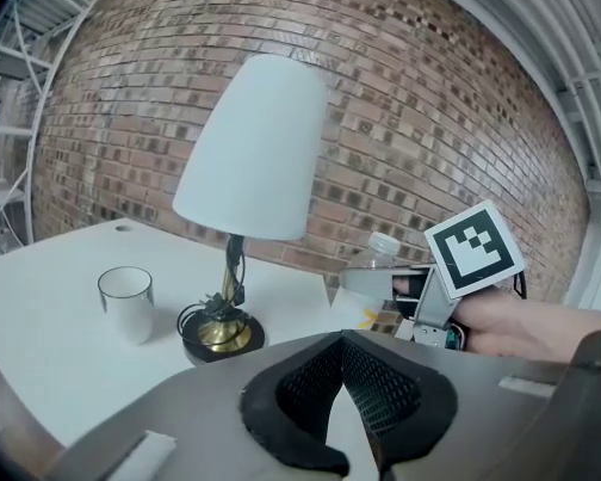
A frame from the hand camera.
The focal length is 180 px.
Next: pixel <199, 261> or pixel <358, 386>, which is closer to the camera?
pixel <358, 386>
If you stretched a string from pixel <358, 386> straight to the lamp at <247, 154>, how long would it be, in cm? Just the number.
18.0
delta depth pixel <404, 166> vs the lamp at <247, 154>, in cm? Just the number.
38.7
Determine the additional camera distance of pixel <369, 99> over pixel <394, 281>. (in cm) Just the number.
31.1
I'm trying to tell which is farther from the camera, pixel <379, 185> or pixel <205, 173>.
pixel <379, 185>
